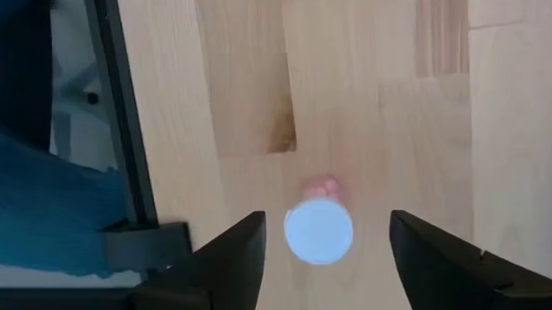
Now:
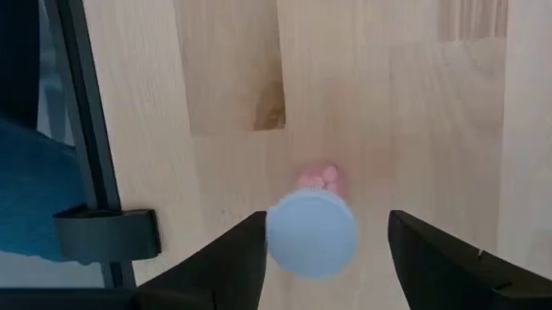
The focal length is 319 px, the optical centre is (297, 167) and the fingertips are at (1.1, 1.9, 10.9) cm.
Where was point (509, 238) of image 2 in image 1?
[485, 233]
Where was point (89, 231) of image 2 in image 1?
[130, 243]
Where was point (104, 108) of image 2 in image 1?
[143, 137]
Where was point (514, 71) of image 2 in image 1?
[477, 99]
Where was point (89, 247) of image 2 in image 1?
[130, 257]
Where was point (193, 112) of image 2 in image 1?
[219, 139]
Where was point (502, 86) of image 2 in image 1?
[469, 111]
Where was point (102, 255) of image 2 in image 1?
[141, 264]
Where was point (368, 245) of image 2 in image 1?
[366, 243]
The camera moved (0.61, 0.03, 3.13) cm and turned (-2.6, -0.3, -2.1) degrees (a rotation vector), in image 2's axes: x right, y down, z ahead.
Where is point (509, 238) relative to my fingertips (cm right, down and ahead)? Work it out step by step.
Same point in image 1: (485, 233)
Lens distortion: small
Without the rotation = (485, 233) rotated by (2.6, 0.3, 2.1) degrees = (483, 225)
Shift in x = 483 − 509 = -26 px
Pixels from centre = 483 − 297 = 186 px
Depth = (focal length × move right − pixels from centre × move ahead) / shift = (319 × 0.61 − 186 × 3.13) / (-26) = (194.59 − 582.18) / (-26) = -387.59 / (-26) = 14.9 cm
Right of the camera = (x − centre x) × depth / focal length = (509 − 297) × 14.9 / 319 = 9.9 cm
Down from the camera = (y − centre y) × depth / focal length = (238 − 167) × 14.9 / 319 = 3.3 cm
Offset = (right, down, depth) − fingertips = (9.9, 3.3, 14.9) − (1.1, 1.9, 10.9) = (8.8, 1.4, 4.0) cm
Between the fingers? no
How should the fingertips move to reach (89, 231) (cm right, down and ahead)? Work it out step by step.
Same point in image 1: (130, 243)
Lens distortion: small
Without the rotation = (130, 243) rotated by (2.6, 0.3, 2.1) degrees = (131, 222)
Shift in x = 131 − 89 = 42 px
Pixels from centre = 131 − 297 = -166 px
Depth = (focal length × move right − pixels from centre × move ahead) / shift = (319 × 0.61 − (-166) × 3.13) / 42 = (194.59 − (-519.58)) / 42 = 714.17 / 42 = 17.0 cm
Right of the camera = (x − centre x) × depth / focal length = (89 − 297) × 17.0 / 319 = -11.1 cm
Down from the camera = (y − centre y) × depth / focal length = (231 − 167) × 17.0 / 319 = 3.4 cm
Offset = (right, down, depth) − fingertips = (-11.1, 3.4, 17.0) − (1.1, 1.9, 10.9) = (-12.2, 1.5, 6.1) cm
Between the fingers? no
